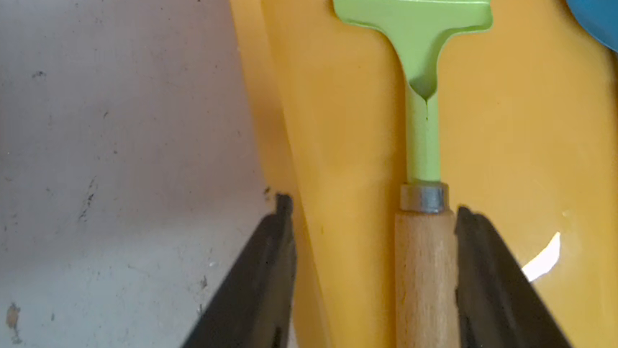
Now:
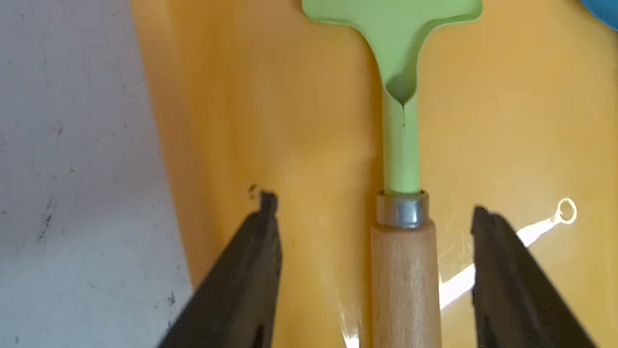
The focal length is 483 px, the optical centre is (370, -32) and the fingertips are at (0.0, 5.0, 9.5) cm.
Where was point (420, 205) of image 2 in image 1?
[440, 193]
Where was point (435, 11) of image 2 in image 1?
[452, 21]
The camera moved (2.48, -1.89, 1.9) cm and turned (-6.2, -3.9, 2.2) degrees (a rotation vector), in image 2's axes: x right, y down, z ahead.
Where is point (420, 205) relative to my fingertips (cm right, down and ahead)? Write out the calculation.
Same point in image 1: (440, 193)
Lens distortion: small
With the camera's turn undone = (440, 193) rotated by (6.2, 3.9, -2.2) degrees = (478, 131)
Disparity in y = 131 - 205 = -74 px
Pixels from centre = 131 - (-32) = 163 px
Depth = (focal length * move down - pixels from centre * move ahead) / disparity = (483 * (-1.89) - 163 * 1.9) / (-74) = (-912.87 - 309.7) / (-74) = -1222.57 / (-74) = 16.5 cm
Right of the camera ~ 1.7 cm
Down from the camera ~ 7.6 cm
Offset = (right, down, depth) - fingertips = (1.7, 7.6, 16.5) - (0.0, 5.0, 9.5) = (1.7, 2.6, 7.0) cm
Between the fingers? no
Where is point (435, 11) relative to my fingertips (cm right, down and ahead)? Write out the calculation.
Same point in image 1: (452, 21)
Lens distortion: small
With the camera's turn undone = (452, 21) rotated by (6.2, 3.9, -2.2) degrees = (487, -35)
Disparity in x = 487 - 435 = 52 px
Pixels from centre = 487 - 370 = 117 px
Depth = (focal length * move right - pixels from centre * move ahead) / disparity = (483 * 2.48 - 117 * 1.9) / 52 = (1197.84 - 222.3) / 52 = 975.54 / 52 = 18.8 cm
Right of the camera = (x - centre x) * depth / focal length = (435 - 370) * 18.8 / 483 = 2.5 cm
Down from the camera = (y - centre y) * depth / focal length = (11 - (-32)) * 18.8 / 483 = 1.7 cm
Offset = (right, down, depth) - fingertips = (2.5, 1.7, 18.8) - (0.0, 5.0, 9.5) = (2.5, -3.3, 9.3) cm
Between the fingers? no
